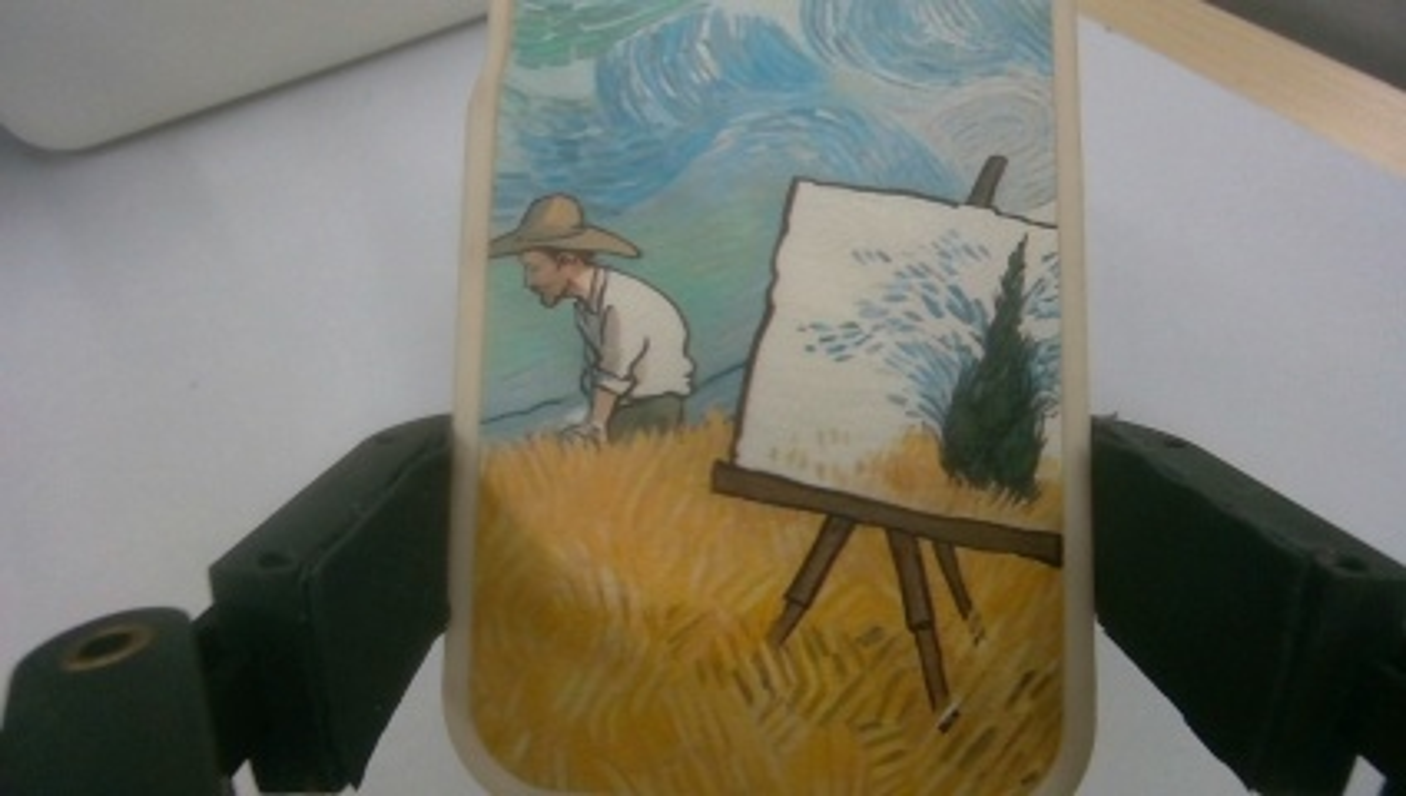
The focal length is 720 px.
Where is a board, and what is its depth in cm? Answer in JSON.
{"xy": [767, 548], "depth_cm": 7.5}
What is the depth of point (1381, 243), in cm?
22.9
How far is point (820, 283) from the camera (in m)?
0.078
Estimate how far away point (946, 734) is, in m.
0.074
